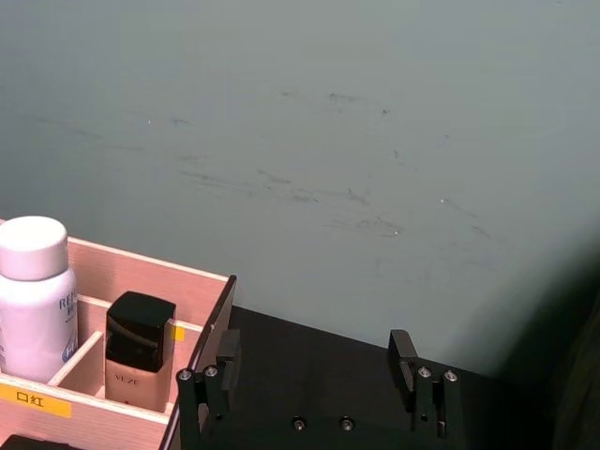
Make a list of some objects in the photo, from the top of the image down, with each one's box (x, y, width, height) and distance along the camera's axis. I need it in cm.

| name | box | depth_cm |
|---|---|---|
| white bottle | [0, 217, 78, 165] | 21.5 |
| foundation bottle with black cap | [105, 292, 70, 120] | 23.3 |

